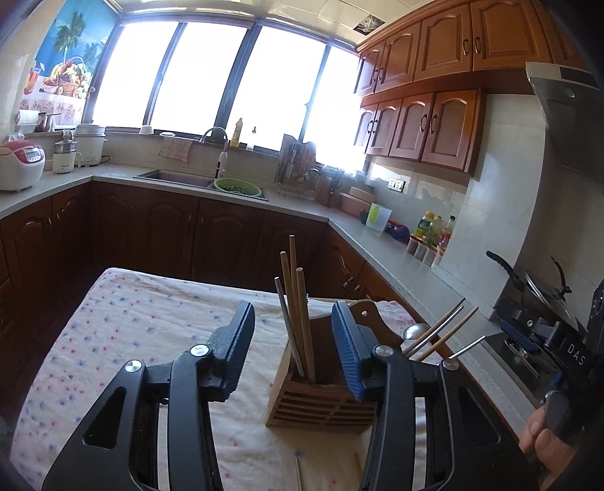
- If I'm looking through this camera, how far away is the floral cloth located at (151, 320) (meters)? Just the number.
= 0.34
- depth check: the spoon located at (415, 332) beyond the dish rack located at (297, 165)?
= no
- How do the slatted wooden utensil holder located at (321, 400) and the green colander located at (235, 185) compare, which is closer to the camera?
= slatted wooden utensil holder
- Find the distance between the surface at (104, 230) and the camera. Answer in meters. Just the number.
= 1.05
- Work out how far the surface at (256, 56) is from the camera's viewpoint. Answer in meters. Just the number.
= 1.42
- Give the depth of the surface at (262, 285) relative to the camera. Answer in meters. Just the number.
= 1.39
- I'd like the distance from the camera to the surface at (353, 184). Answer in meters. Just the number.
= 1.79
